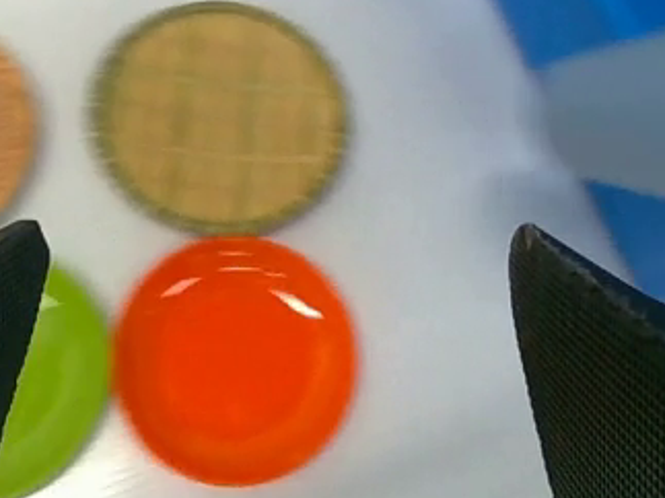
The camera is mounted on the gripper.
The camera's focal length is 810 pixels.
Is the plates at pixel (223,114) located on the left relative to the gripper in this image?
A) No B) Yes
B)
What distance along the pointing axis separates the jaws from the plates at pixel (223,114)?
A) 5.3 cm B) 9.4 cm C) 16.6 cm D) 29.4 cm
D)
